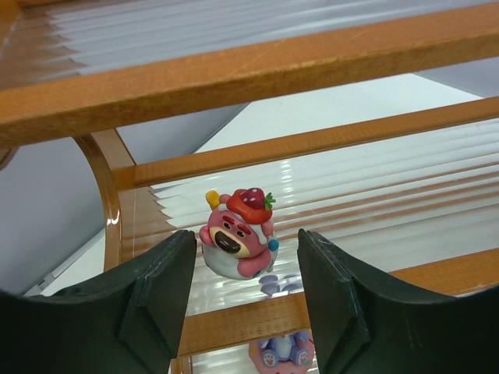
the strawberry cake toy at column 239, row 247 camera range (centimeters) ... 13.8
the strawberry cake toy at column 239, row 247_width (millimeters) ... 35
